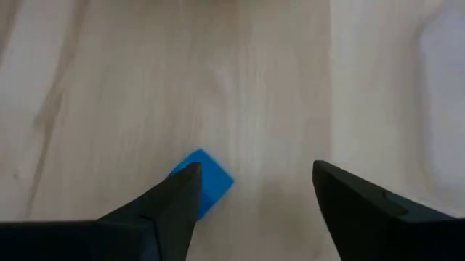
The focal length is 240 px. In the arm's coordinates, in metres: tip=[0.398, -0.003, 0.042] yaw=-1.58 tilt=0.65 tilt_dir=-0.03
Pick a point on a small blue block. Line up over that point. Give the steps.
Small blue block: pixel (216, 180)
Going straight down, the gripper lands at: (249, 181)
Error right in the picture ~ -0.021 m
Error up in the picture ~ -0.001 m
Picture right, in the arm's axes = (cos(yaw), sin(yaw)) = (cos(-1.58), sin(-1.58)) = (-0.009, -1.000)
Picture up, in the arm's axes = (-sin(yaw), cos(yaw)) = (1.000, -0.009)
Move = error right * picture right + error up * picture up = -0.021 * (-0.009, -1.000) + (-0.001) * (1.000, -0.009) = (-0.001, 0.021) m
New position = tip + move = (0.398, -0.003) + (-0.001, 0.021) = (0.397, 0.018) m
Length of the move = sqrt((-0.001)**2 + 0.021**2) = 0.021 m
Already lined up (within 0.02 m)? 0.021 >= 0.02, so no
